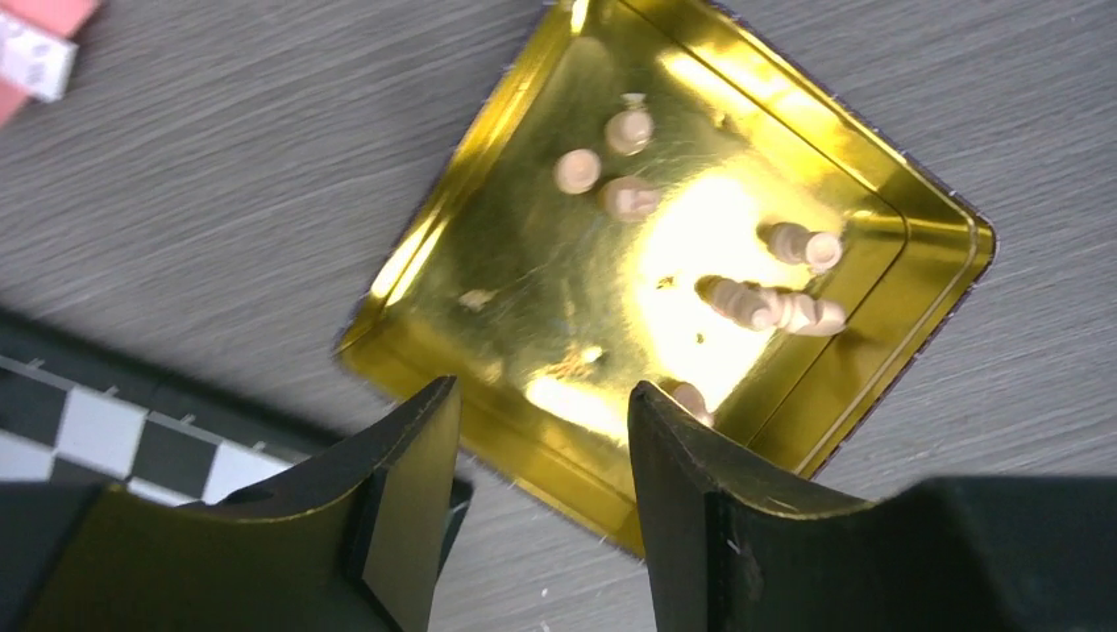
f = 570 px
* **the pale beige pawn at (580, 163) width (inches):** 0.7
* **straight-line distance the pale beige pawn at (580, 163) to the yellow tray at (532, 299) (inches):** 2.6
* **deeper of the square black-and-pale-grey chequered board and the pale beige pawn at (580, 163):** square black-and-pale-grey chequered board
* **depth at the yellow tray (inches):** 9.6
